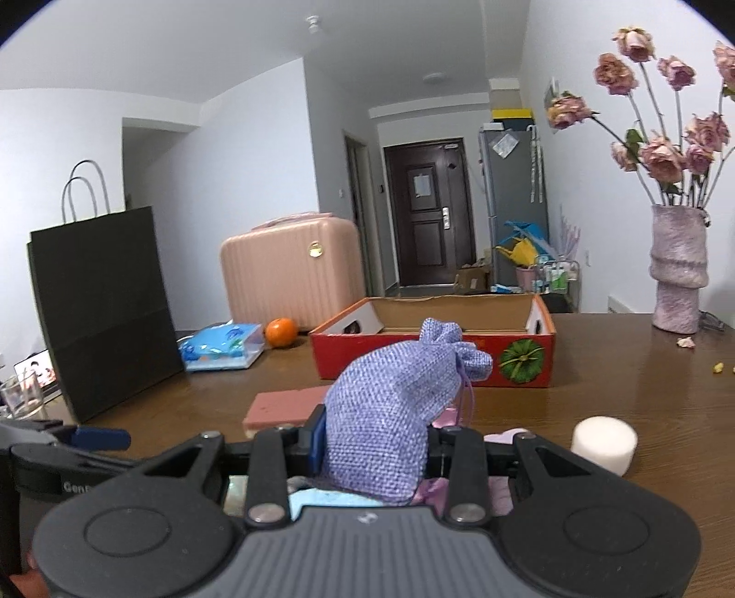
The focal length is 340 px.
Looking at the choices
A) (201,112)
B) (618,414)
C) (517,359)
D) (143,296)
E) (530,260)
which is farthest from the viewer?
(201,112)

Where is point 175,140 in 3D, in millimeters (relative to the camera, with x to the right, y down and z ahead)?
(-2257, -2238, 3050)

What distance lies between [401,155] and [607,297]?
401.3 centimetres

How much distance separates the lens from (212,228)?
10.656 ft

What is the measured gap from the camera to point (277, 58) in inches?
91.23

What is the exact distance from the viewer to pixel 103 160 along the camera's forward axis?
194.8 centimetres

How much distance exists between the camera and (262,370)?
0.569m

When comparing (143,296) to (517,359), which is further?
(143,296)

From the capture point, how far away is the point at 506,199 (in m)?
2.748

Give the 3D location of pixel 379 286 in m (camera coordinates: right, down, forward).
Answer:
(0.128, -0.582, 4.276)

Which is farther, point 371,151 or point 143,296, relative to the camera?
point 371,151

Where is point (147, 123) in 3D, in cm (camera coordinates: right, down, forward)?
(-221.1, -208.4, 239.0)

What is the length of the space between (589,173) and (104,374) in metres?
2.100

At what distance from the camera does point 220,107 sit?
109.34 inches

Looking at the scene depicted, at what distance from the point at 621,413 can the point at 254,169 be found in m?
3.374

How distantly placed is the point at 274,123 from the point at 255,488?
11.147 feet

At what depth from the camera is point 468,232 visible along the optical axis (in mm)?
4594

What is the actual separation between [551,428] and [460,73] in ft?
13.588

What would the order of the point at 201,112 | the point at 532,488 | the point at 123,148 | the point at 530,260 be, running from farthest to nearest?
the point at 123,148 → the point at 201,112 → the point at 530,260 → the point at 532,488

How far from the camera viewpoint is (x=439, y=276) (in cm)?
493.2

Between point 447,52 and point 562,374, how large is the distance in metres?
3.530

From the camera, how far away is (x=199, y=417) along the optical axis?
42.1 cm
